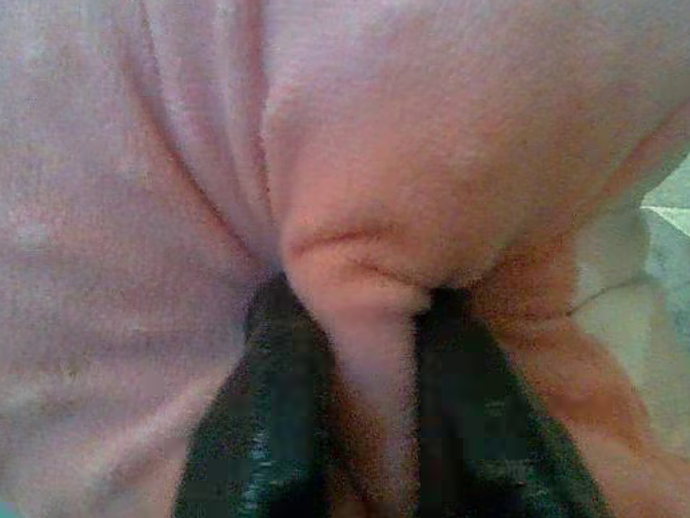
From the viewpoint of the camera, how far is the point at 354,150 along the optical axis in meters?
0.070

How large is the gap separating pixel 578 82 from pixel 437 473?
0.051m

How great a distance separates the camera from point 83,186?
0.083 meters

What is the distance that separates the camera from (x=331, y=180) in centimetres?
7.2

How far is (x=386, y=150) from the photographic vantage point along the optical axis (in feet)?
0.224

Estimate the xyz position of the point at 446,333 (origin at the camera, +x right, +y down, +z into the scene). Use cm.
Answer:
(1.4, 1.0, 7.5)

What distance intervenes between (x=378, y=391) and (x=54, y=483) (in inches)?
2.69

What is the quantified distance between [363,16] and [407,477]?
0.202 ft

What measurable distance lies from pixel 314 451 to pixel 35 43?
0.071 m

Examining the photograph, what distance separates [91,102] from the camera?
80 mm

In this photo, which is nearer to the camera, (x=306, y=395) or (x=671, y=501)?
(x=306, y=395)

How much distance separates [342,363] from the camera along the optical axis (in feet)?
0.247

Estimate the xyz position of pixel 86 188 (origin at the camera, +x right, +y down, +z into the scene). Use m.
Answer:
(-0.040, -0.011, 0.083)

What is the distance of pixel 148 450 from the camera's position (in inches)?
3.82

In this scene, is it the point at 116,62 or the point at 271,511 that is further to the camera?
the point at 116,62

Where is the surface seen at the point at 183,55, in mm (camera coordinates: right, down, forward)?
(-23, -29, 77)

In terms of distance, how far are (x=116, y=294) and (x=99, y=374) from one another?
0.62 inches

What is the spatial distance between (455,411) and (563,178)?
0.115 feet

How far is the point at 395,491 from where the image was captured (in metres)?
0.078

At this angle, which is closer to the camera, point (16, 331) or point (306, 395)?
point (306, 395)

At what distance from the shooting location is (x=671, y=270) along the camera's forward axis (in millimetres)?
498
